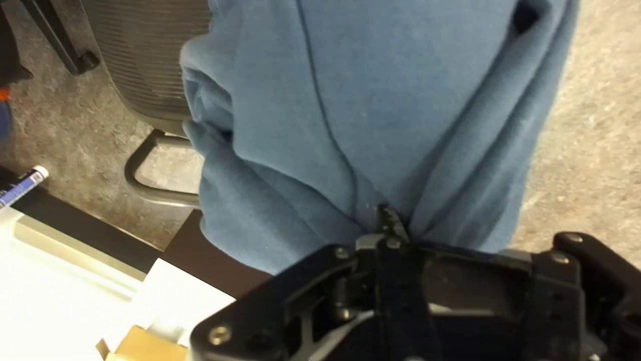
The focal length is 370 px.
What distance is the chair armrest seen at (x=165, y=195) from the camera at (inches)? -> 25.3 in
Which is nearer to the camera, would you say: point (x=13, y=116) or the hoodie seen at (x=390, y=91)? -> The hoodie seen at (x=390, y=91)
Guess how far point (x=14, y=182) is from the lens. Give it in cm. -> 158.3 cm
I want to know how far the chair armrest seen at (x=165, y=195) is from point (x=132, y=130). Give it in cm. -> 95.0 cm
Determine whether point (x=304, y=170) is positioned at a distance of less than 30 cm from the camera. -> Yep
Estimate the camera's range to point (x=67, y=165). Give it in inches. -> 63.8 in
